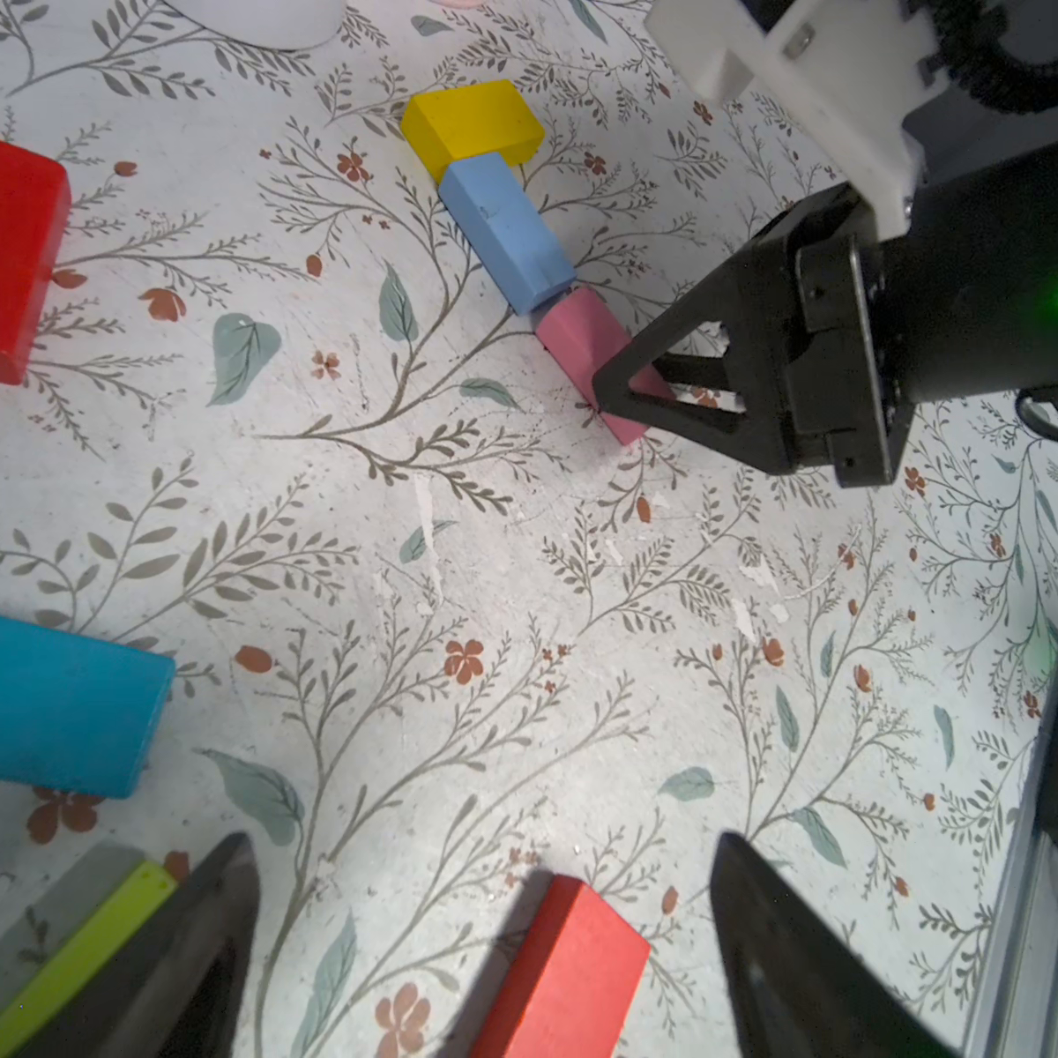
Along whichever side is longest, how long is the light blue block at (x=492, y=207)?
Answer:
Approx. 6.4 cm.
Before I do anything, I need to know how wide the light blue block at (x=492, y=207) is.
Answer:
Approx. 3.2 cm.
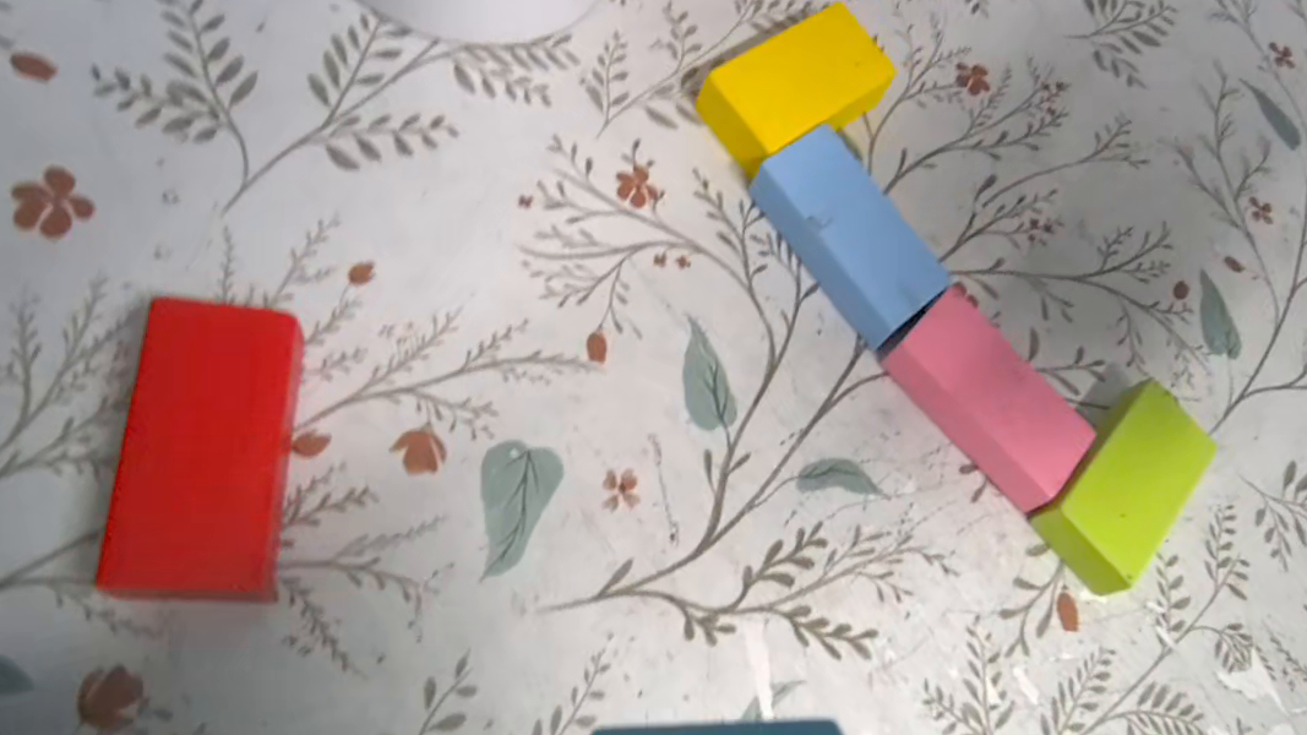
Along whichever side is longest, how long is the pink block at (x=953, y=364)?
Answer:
Approx. 6.1 cm.
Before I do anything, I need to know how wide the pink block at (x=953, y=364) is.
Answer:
Approx. 3.2 cm.
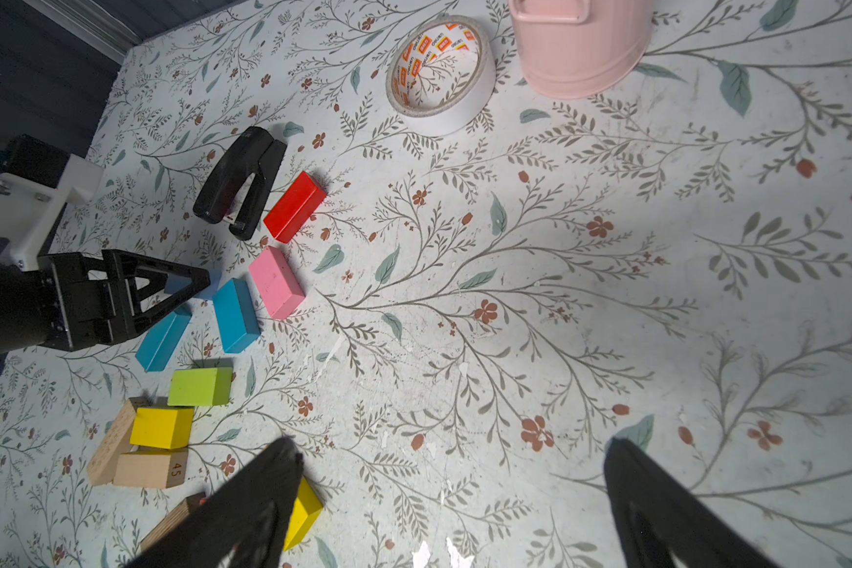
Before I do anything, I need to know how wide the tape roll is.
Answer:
Approx. 8.8 cm.
